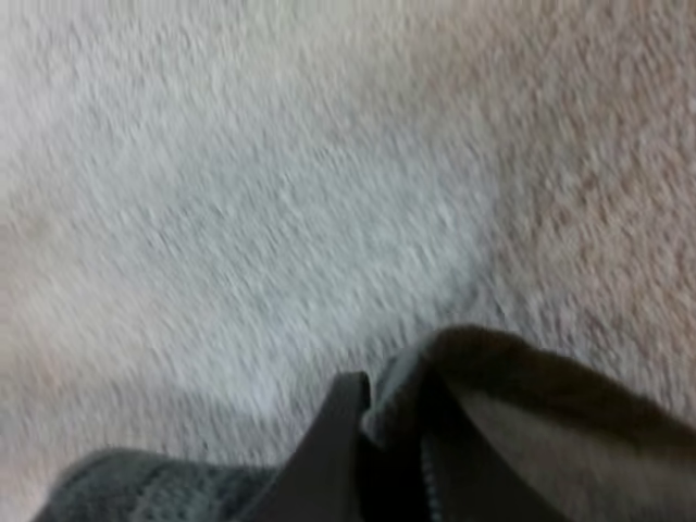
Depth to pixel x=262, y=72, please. Maybe 9.1 in.
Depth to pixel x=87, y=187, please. Maybe 11.2 in.
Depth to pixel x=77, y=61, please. Maybe 10.7 in.
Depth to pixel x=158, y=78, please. Maybe 10.0 in.
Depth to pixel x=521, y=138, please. Maybe 7.6 in.
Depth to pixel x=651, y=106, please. Maybe 6.9 in.
